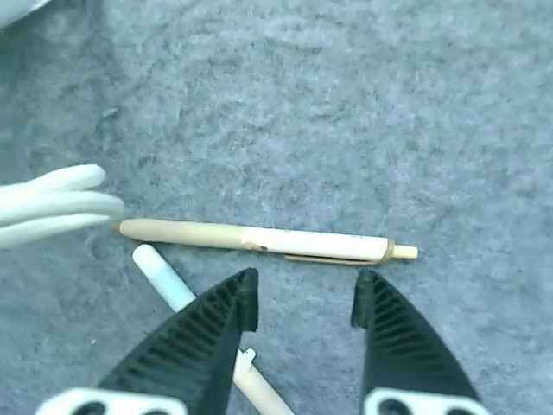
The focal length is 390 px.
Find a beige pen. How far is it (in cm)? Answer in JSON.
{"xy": [260, 243], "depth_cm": 17.8}
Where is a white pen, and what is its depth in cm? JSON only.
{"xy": [173, 290], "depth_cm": 19.0}
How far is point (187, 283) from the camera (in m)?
0.197
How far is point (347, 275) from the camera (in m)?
0.181
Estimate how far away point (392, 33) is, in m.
0.161
